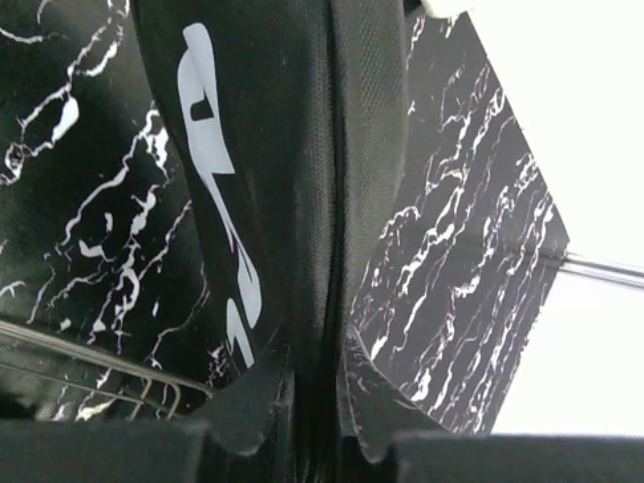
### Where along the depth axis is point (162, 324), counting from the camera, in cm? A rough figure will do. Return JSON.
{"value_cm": 36}

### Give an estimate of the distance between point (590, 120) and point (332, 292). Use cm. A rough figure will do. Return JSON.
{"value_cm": 61}

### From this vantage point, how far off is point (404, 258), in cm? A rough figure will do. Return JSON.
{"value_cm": 55}

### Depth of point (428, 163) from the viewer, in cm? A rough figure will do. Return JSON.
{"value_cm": 55}

